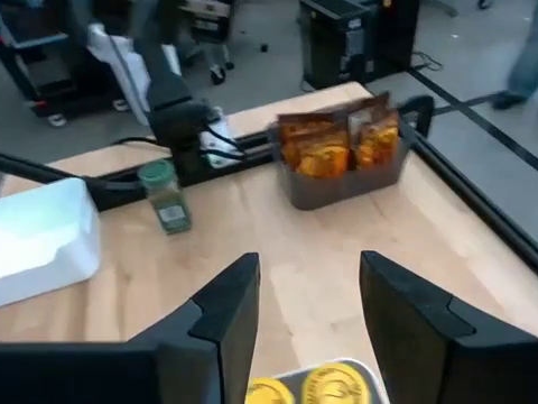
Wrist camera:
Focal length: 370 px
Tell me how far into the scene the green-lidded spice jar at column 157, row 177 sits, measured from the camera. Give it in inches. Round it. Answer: Looks like 19 in.
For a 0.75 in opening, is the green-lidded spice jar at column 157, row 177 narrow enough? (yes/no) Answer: No.
